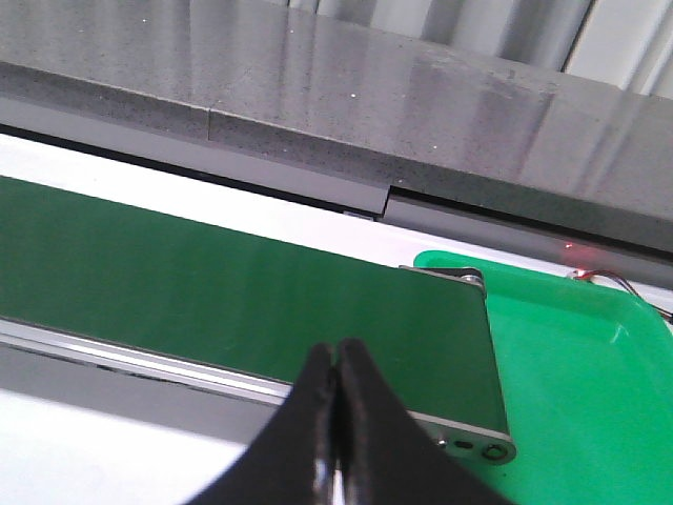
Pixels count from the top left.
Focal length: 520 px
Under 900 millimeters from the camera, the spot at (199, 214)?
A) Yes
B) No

A

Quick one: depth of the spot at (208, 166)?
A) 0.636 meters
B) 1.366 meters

A

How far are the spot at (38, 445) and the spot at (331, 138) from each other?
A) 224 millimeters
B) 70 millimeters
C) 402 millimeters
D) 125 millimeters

C

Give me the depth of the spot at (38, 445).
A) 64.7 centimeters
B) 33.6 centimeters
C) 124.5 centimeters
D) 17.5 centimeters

B

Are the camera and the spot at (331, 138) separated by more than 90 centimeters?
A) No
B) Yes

A

